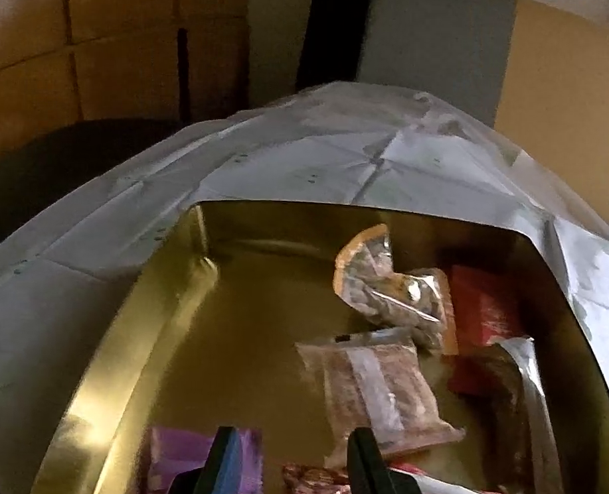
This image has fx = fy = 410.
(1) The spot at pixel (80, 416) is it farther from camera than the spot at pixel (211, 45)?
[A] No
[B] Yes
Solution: [A] No
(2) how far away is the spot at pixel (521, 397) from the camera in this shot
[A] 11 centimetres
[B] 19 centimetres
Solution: [B] 19 centimetres
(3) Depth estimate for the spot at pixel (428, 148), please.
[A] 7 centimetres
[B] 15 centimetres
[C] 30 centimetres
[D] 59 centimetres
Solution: [D] 59 centimetres
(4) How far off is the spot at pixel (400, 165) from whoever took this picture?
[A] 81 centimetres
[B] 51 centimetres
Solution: [B] 51 centimetres
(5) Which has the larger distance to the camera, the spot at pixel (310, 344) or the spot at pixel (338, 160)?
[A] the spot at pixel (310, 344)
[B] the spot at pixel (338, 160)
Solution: [B] the spot at pixel (338, 160)
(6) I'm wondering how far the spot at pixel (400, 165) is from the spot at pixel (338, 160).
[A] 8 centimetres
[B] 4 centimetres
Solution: [A] 8 centimetres
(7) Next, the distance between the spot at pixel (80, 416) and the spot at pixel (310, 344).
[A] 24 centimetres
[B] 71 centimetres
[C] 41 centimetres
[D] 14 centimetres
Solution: [D] 14 centimetres
